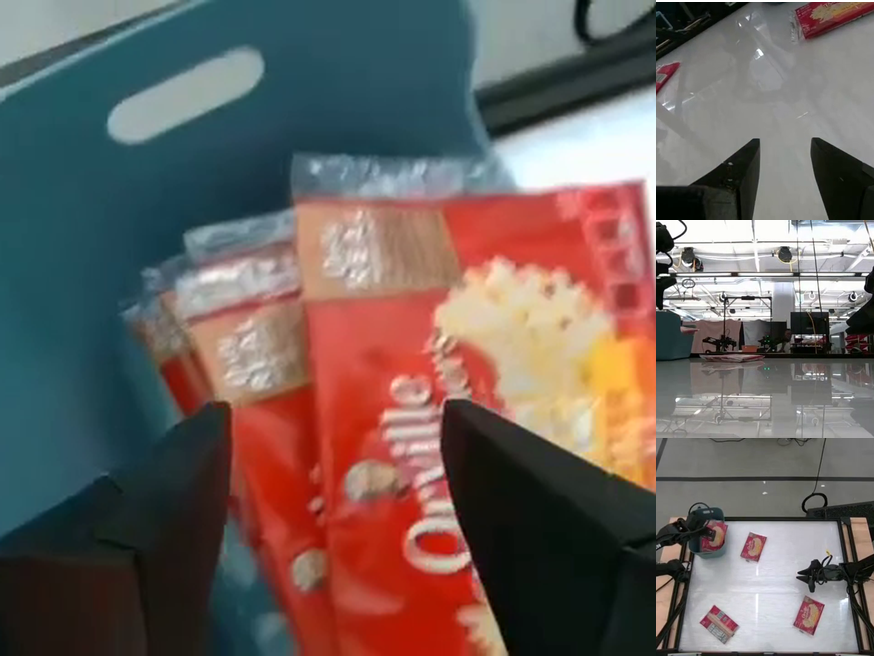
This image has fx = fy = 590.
| end effector to the top bag @ 500,346 axial | 2.1 inches |
| hand lateral shift for the top bag @ 500,346 | 1.9 inches right |
